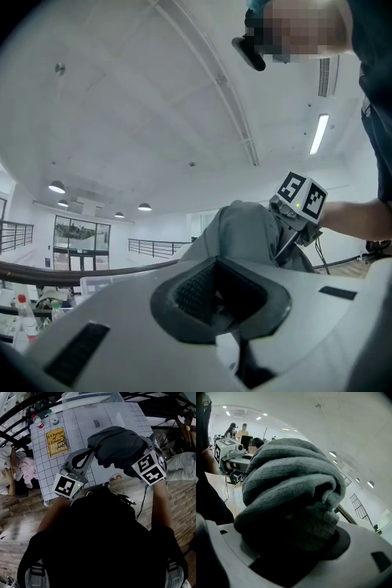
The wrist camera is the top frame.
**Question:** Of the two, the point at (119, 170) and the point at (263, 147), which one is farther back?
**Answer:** the point at (119, 170)

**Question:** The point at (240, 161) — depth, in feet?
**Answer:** around 12.3 ft

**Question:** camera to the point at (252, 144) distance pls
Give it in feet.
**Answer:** around 8.6 ft

